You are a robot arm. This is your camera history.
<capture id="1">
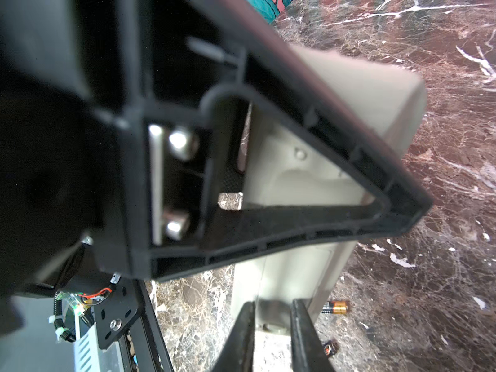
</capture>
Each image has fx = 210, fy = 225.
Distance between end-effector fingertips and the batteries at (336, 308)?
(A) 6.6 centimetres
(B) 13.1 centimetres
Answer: B
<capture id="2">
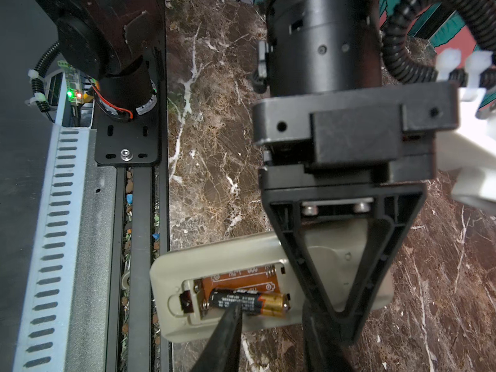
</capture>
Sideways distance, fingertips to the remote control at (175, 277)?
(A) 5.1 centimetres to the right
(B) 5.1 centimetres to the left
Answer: B
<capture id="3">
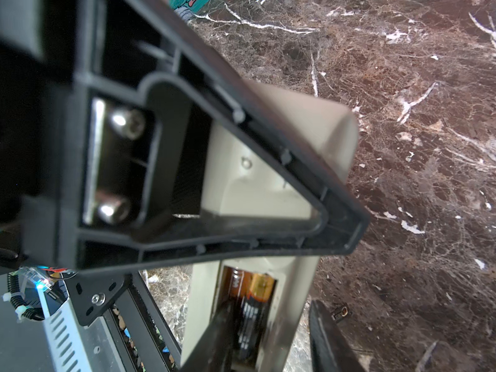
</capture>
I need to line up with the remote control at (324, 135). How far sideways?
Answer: 1.7 centimetres to the right.
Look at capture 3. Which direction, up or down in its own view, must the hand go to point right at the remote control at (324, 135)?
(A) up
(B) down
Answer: A
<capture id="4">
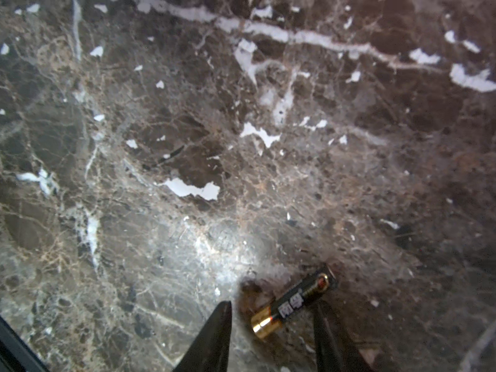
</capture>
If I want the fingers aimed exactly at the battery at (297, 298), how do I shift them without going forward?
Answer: 1.3 centimetres to the right, 0.6 centimetres up.
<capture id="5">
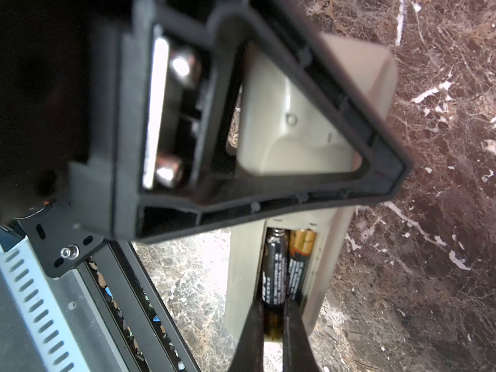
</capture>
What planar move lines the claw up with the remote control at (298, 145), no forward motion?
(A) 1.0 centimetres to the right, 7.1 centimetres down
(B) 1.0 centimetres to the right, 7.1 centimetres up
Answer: B
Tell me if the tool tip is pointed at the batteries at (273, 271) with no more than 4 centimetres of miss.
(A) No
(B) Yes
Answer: B
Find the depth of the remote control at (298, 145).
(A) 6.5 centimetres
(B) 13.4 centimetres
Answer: A
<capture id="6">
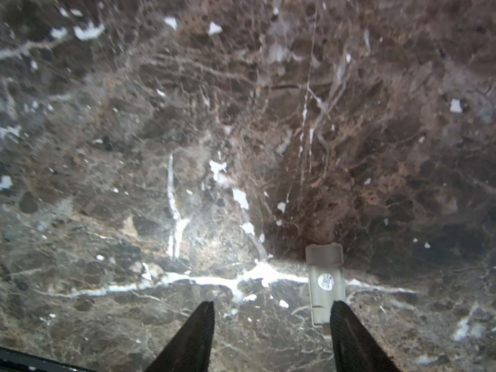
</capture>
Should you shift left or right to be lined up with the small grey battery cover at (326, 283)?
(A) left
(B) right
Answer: B
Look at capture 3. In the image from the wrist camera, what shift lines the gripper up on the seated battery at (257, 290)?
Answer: 0.4 centimetres to the left, 2.0 centimetres up.
